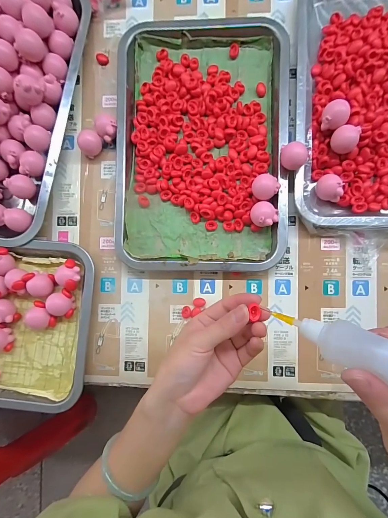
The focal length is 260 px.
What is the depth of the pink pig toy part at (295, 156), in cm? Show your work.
Endpoints: (294, 141), (294, 171)
Physical size ≈ 3.5 cm
Size in the image = 171 - 141 = 30 px
Distance = focal length · physical size / size in the image = 260 · 3.5 / 30 = 30.3 cm
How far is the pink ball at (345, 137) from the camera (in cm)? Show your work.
Endpoints: (330, 139), (359, 139)
Physical size ≈ 3.4 cm
Size in the image = 359 - 330 = 29 px
Distance = focal length · physical size / size in the image = 260 · 3.4 / 29 = 30.5 cm
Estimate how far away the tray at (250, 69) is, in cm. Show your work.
Endpoints: (201, 20), (201, 271)
Physical size ≈ 31.2 cm
Size in the image = 271 - 20 = 251 px
Distance = focal length · physical size / size in the image = 260 · 31.2 / 251 = 32.3 cm
